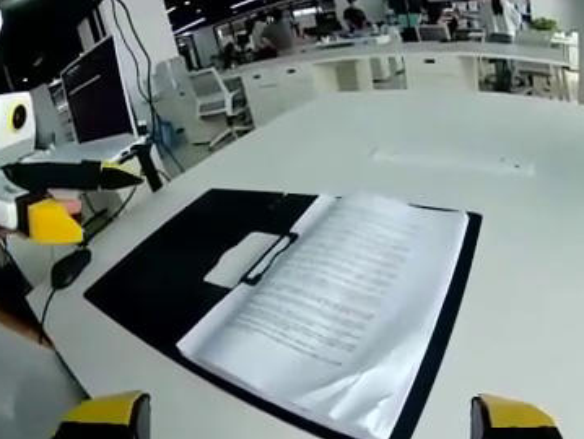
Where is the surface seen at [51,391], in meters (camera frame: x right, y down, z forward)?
(-0.280, 0.187, 0.285)

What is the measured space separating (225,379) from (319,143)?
0.571 m

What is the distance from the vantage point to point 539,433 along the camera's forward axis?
2.28 inches

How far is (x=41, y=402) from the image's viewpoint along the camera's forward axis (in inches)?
10.59

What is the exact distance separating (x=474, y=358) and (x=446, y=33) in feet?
14.321

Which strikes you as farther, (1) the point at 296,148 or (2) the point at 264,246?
(1) the point at 296,148

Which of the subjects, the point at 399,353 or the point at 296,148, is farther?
the point at 296,148

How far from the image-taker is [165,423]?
239mm

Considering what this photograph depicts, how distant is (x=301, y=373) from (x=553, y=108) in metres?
0.956

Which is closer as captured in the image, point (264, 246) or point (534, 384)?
point (534, 384)

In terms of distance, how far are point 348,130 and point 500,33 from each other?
414.3 centimetres

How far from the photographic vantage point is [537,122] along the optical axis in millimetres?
627

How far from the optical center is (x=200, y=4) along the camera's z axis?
4.613m

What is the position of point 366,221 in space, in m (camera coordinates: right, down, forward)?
(0.090, 0.002, 0.406)

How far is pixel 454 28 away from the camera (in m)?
3.510

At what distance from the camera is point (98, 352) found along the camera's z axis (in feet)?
1.089

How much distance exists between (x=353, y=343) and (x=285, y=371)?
0.195 feet

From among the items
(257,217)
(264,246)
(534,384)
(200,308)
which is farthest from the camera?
(257,217)

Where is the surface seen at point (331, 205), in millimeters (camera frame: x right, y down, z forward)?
(53, -19, 463)

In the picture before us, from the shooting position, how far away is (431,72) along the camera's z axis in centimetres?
211.9

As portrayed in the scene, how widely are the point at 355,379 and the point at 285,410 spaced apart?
5.9cm

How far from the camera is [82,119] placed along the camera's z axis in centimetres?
74.2

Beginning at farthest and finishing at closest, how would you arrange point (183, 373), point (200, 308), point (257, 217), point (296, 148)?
point (296, 148) → point (257, 217) → point (200, 308) → point (183, 373)
